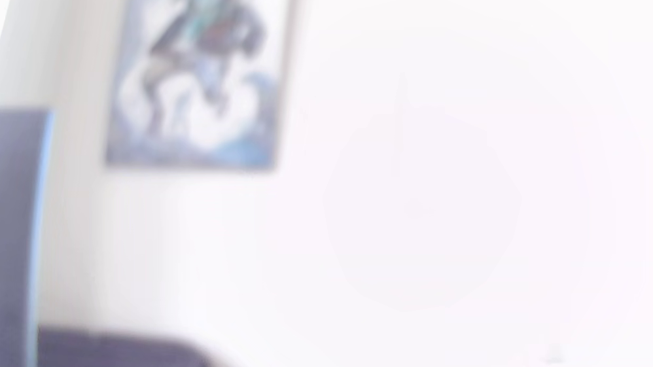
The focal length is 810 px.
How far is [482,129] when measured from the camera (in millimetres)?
1424

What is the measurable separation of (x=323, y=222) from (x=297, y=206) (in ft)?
0.177

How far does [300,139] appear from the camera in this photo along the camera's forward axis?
1429 millimetres

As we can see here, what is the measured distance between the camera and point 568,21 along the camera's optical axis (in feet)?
4.840

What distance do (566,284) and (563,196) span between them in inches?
6.25

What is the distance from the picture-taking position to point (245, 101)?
1451mm

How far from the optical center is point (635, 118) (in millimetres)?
1422

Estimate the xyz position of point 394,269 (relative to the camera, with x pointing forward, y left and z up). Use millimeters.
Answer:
(1367, -114, -147)

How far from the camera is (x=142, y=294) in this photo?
53.97 inches

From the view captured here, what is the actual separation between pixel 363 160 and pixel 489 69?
290mm

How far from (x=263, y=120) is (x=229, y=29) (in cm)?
19.9

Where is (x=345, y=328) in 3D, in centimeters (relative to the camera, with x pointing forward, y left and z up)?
(134.4, -2.9, -24.3)

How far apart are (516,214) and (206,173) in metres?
0.551

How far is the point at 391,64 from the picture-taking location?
57.47 inches

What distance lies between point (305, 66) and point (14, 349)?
3.117 feet

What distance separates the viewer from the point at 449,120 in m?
1.430

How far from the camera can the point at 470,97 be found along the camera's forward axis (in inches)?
56.68

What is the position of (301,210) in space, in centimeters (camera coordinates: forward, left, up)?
(139.7, 4.4, -4.7)
